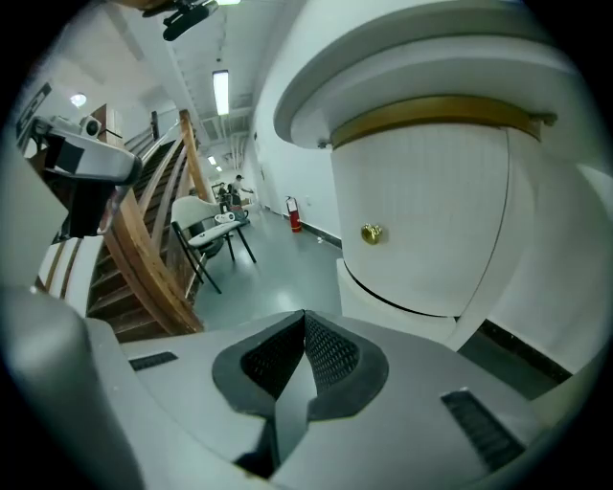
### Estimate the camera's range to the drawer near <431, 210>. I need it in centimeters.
Looks like 10.7 cm.

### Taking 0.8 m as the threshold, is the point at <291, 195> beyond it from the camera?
yes

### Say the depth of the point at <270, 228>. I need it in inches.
The camera is 89.5 in from the point at <270, 228>.

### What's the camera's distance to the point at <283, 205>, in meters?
It's roughly 2.460 m from the lens.

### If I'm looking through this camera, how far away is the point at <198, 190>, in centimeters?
About 191.7 cm from the camera.

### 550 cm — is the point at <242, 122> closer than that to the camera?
yes

